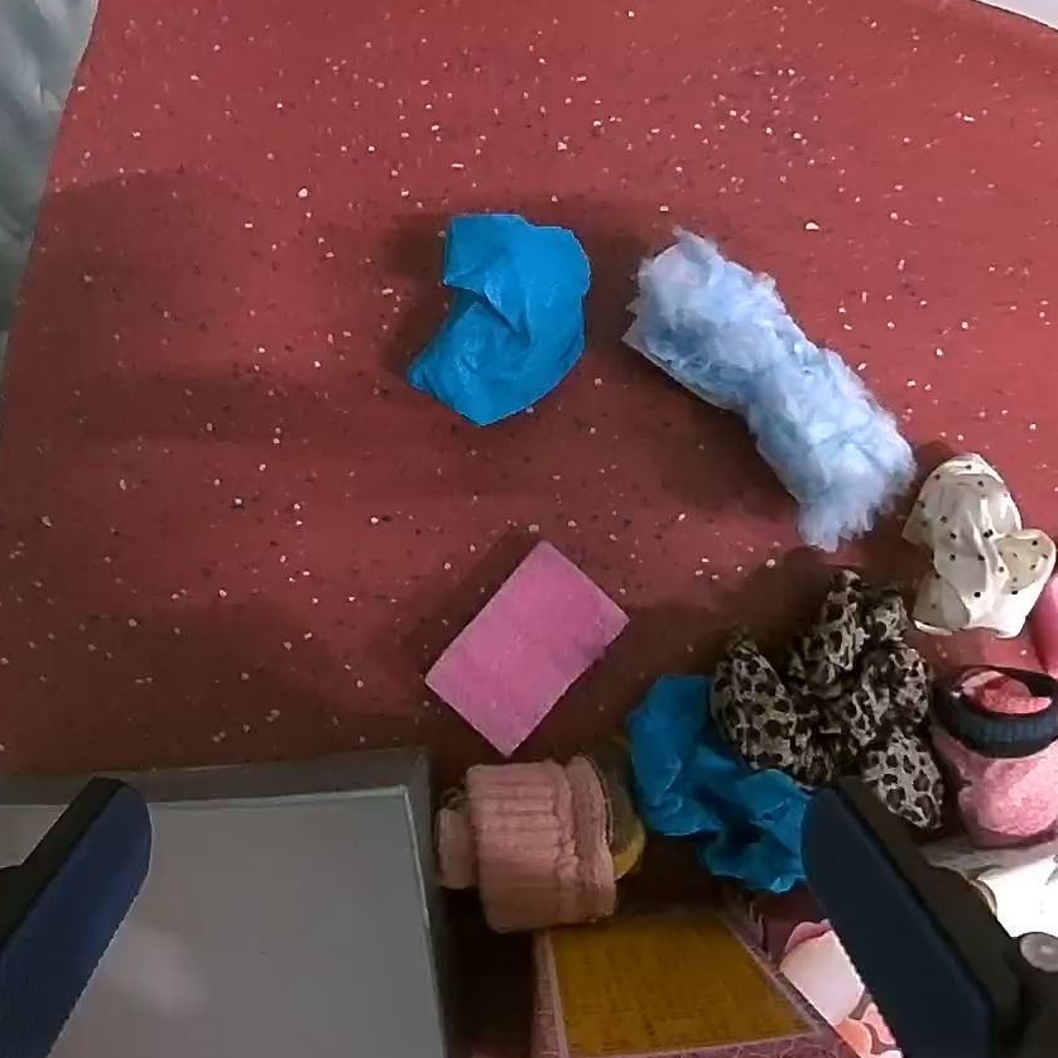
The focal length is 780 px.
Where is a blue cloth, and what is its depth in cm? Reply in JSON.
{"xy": [499, 317], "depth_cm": 25.7}
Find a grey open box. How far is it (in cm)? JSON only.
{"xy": [267, 1028], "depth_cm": 18.7}
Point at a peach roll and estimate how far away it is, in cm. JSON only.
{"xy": [523, 840], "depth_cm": 24.1}
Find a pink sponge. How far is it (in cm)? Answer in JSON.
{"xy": [523, 645], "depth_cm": 27.4}
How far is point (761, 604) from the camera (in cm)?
29.0
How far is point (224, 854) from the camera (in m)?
0.19
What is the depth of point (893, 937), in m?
0.07
